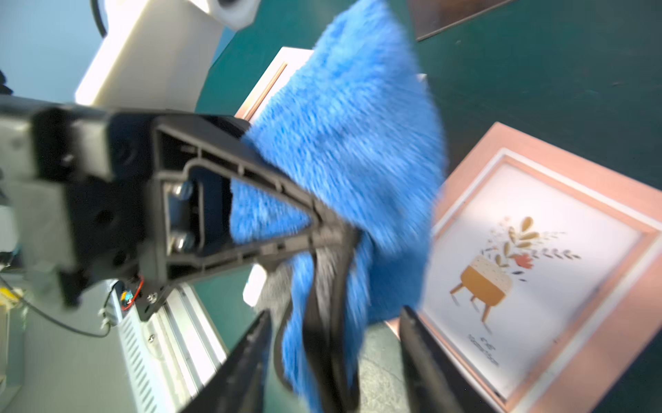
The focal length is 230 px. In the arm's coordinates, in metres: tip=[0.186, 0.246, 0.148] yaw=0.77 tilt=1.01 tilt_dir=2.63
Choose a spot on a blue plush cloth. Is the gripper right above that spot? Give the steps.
Blue plush cloth: pixel (348, 128)
Going straight down, the gripper lands at: (330, 337)
Gap right in the picture ≈ 0.026 m
Gap up in the picture ≈ 0.057 m
Picture right, in the arm's axes = (cos(yaw), sin(yaw)) = (cos(0.77), sin(0.77)) = (0.718, 0.696)
Picture up, in the arm's axes = (-sin(yaw), cos(yaw)) = (-0.696, 0.718)
Move = gap right × picture right + gap up × picture up = 0.026 × (0.718, 0.696) + 0.057 × (-0.696, 0.718) = (-0.021, 0.059) m
New position = tip + move = (0.186, 0.246) + (-0.021, 0.059) = (0.165, 0.305) m
Length of the move = √((-0.021)² + 0.059²) = 0.063 m
Lined up (within 0.02 m)? 0.063 ≥ 0.02, so no
